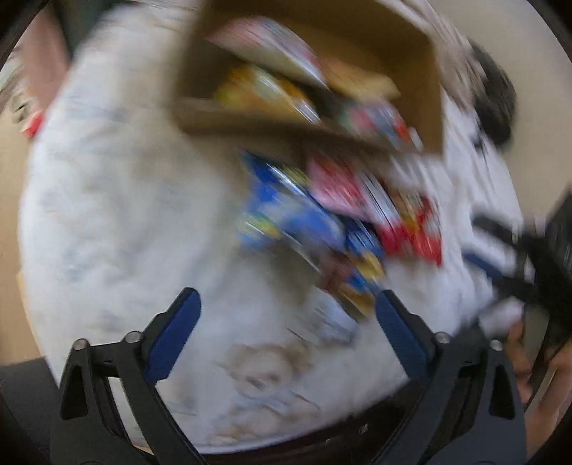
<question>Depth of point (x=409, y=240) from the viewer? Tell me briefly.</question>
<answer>Depth: 0.212 m.</answer>
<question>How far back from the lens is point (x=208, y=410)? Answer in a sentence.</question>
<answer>It's about 0.134 m away.</answer>
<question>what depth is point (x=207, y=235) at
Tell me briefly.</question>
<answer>0.178 m or so.</answer>
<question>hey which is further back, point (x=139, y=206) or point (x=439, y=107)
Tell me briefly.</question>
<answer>Point (x=439, y=107).</answer>
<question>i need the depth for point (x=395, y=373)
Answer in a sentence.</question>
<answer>It's about 0.200 m away.</answer>
